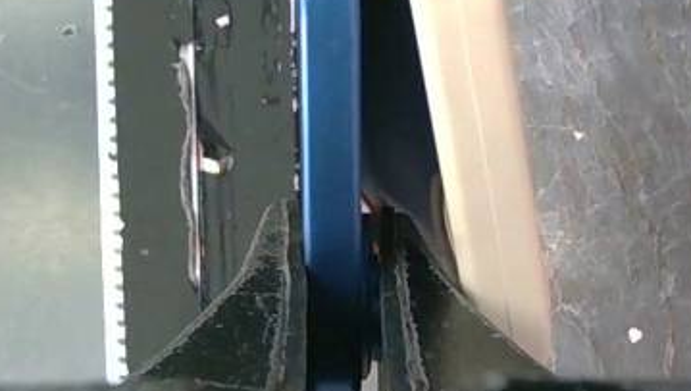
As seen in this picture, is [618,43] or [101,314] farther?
[101,314]

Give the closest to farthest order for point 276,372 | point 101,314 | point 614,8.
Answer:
point 276,372 → point 614,8 → point 101,314

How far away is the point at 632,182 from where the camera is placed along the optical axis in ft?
1.277

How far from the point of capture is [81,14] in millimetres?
484

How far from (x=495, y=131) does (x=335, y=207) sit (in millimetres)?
22

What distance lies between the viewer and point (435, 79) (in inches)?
4.04

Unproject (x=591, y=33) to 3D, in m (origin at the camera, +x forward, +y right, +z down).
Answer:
(0.387, 0.117, -0.077)

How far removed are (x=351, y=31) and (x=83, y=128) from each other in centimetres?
42.1

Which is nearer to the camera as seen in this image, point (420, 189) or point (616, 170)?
point (420, 189)

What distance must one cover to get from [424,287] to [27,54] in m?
0.457

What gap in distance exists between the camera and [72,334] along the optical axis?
1.693 feet

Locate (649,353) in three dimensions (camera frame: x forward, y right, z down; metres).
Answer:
(0.397, 0.145, 0.074)

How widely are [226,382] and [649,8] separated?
349 millimetres

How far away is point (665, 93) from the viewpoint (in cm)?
37.9

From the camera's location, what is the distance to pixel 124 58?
0.478 m

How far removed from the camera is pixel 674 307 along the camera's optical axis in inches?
15.38

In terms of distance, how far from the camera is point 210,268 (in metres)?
0.475

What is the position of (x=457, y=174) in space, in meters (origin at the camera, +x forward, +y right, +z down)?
(0.106, 0.014, -0.003)

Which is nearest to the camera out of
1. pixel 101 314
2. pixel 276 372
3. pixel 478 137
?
pixel 276 372

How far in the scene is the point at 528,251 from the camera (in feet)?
0.359

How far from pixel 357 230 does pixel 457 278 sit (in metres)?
0.015

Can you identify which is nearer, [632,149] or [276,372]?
[276,372]

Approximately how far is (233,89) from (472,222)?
36.3cm
